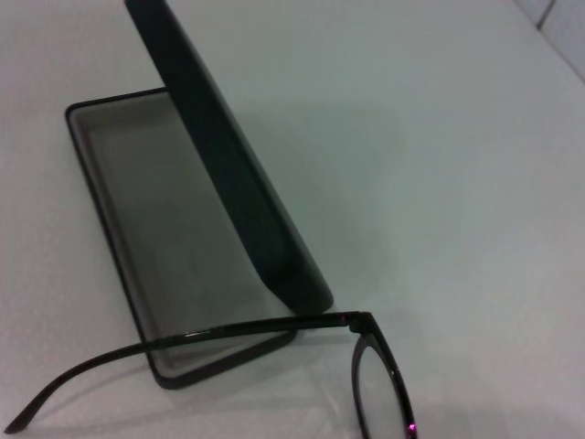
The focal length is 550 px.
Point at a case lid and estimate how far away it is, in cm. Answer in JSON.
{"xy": [279, 255], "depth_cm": 18.5}
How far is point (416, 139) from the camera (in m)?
0.339
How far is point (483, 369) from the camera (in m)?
0.259
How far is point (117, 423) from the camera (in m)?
0.223
